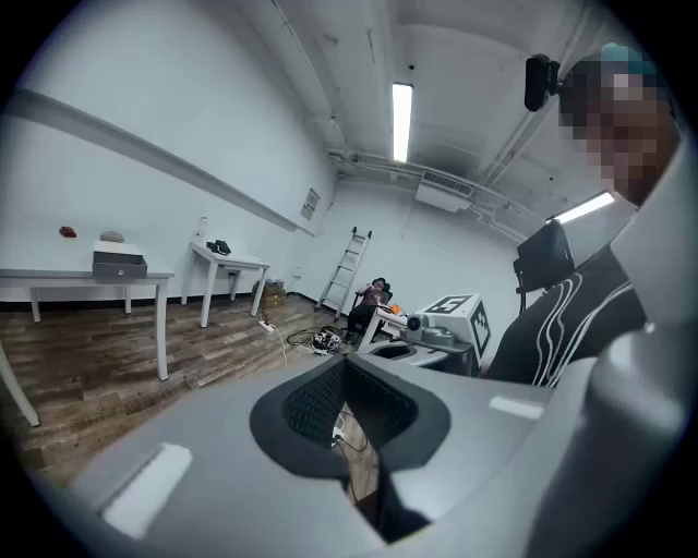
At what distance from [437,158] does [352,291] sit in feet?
9.907

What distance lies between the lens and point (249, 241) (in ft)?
7.206

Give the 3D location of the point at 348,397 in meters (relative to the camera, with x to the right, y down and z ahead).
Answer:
(0.000, 0.082, 0.098)

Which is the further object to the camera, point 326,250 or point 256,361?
point 326,250

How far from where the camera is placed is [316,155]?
254.1 cm

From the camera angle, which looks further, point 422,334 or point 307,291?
point 307,291

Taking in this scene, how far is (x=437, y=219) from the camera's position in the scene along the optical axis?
3184 millimetres

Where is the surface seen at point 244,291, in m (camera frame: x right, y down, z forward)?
(-1.718, 0.230, 2.482)

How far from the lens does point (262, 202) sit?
6.468 feet

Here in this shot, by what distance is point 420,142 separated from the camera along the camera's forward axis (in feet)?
6.663

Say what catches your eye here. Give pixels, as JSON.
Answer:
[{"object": "box", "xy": [119, 264]}]

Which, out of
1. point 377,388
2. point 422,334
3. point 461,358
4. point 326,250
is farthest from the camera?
point 326,250

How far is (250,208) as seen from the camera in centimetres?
198.3

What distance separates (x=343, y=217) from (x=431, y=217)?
1.974m

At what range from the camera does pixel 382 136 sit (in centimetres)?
214.7

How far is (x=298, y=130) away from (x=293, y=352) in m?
3.036

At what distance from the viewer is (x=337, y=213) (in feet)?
12.175

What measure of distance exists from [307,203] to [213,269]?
2194 millimetres
